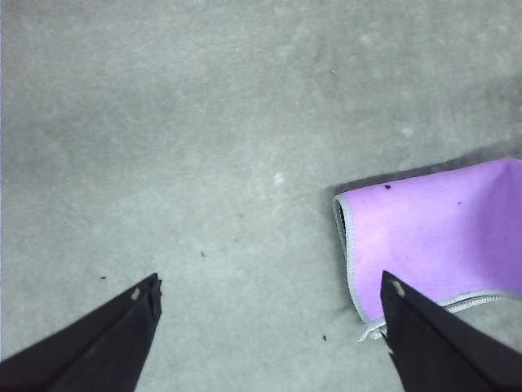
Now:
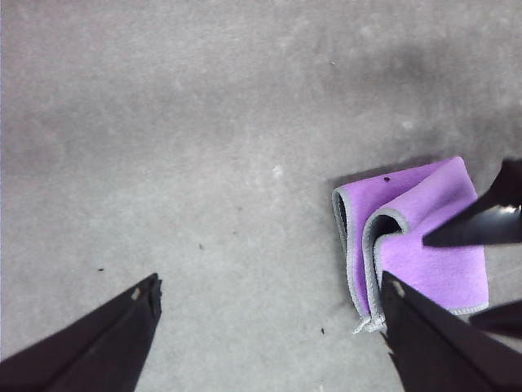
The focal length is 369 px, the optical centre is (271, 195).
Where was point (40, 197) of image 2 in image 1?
[43, 205]
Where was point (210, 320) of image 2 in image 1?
[212, 327]
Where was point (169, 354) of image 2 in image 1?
[171, 362]
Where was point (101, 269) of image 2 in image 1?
[103, 277]
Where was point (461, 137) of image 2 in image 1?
[461, 143]
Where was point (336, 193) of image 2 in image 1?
[336, 200]
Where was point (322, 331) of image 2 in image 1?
[324, 338]
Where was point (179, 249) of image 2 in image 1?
[181, 257]
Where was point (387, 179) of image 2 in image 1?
[388, 187]
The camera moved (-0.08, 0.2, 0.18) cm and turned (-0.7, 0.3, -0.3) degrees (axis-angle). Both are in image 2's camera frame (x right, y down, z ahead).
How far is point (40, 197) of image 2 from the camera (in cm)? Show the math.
In image 1: (43, 205)
Lens distortion: small
With the camera's turn undone = (43, 205) rotated by (0.7, -0.3, 0.3) degrees = (40, 199)
Parallax in y = 199 - 197 = 2 px, too small to triangulate
Depth by eye: about 26.9 cm
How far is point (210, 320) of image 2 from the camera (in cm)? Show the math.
In image 1: (212, 327)
Lens distortion: small
With the camera's turn undone = (212, 327) rotated by (0.7, -0.3, 0.3) degrees = (210, 322)
Parallax in y = 322 - 320 = 2 px, too small to triangulate
Depth by eye: about 29.5 cm
